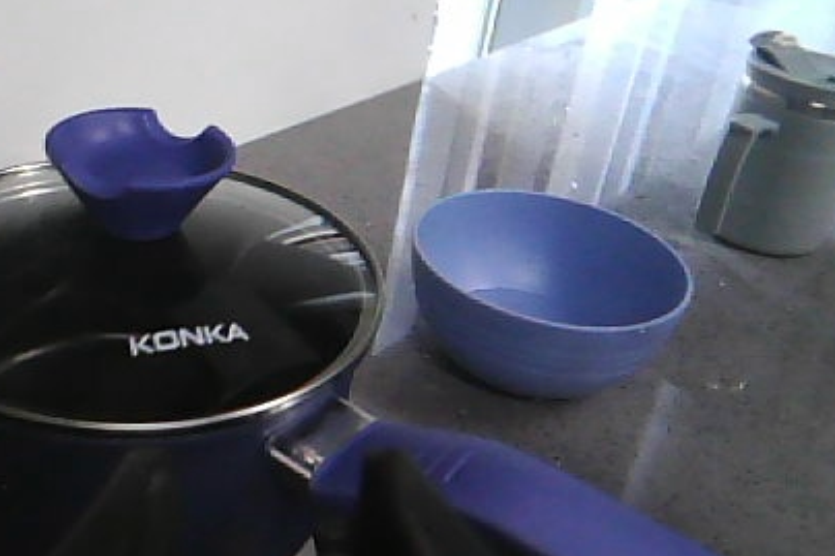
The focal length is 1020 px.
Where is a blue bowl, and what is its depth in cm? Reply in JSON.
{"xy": [548, 294], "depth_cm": 60.9}
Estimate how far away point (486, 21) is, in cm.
183.5
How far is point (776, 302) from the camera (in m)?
0.655
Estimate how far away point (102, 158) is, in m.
0.327
